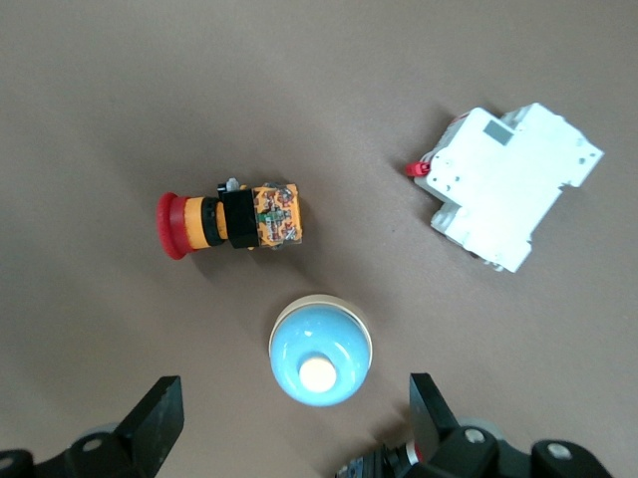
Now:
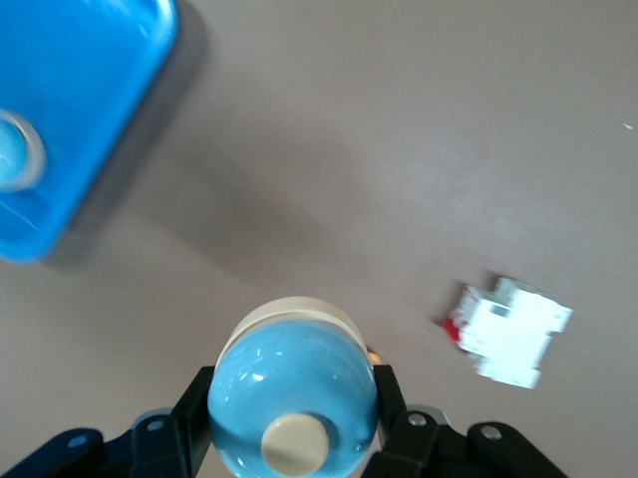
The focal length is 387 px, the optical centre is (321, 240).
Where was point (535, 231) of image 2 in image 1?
[568, 53]
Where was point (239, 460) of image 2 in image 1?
moved
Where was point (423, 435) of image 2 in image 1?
on the gripper
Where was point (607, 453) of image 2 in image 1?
[585, 417]
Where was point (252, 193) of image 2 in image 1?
out of view
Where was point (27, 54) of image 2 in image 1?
out of view
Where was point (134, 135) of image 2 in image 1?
out of view
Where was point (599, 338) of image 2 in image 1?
[617, 241]
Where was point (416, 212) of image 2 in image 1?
out of view
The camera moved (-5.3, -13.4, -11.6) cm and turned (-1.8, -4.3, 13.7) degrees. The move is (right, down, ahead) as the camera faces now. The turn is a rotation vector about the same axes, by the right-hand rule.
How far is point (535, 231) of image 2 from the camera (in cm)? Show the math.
In image 1: (568, 53)
Lens distortion: small
Without the rotation = (568, 53) rotated by (1.8, 4.3, -13.7) degrees = (558, -33)
Parallax in y = -33 - 231 = -264 px
Pixels from centre = -33 - 240 = -273 px
Depth = (focal length * move down - pixels from centre * move ahead) / parallax = (387 * (-13.4) - (-273) * (-11.6)) / (-264) = (-5185.8 - 3166.8) / (-264) = -8352.6 / (-264) = 31.6 cm
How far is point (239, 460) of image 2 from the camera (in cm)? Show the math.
In image 1: it moved, so can't triangulate
Estimated depth: about 11.6 cm
